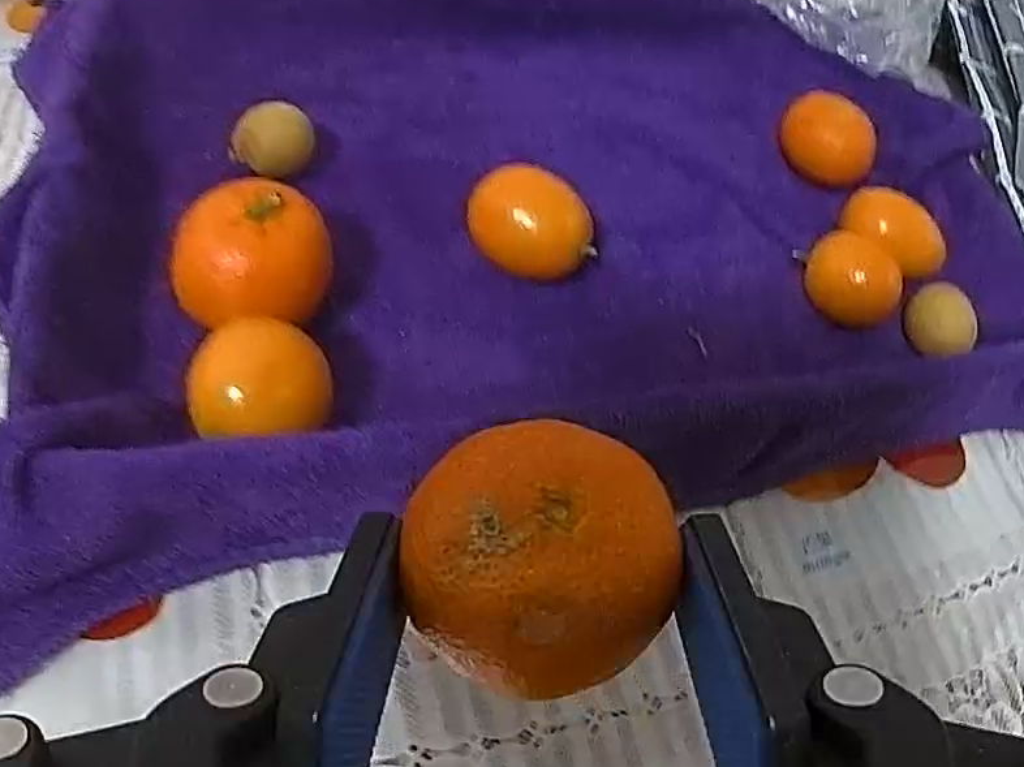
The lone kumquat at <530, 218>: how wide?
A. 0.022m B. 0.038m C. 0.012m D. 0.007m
B.
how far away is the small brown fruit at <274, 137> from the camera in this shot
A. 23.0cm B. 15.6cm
A.
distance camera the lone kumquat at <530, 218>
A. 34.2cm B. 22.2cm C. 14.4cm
B.
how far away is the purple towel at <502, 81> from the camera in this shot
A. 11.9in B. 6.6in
A.
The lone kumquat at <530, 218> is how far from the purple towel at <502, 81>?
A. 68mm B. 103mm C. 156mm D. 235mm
B.
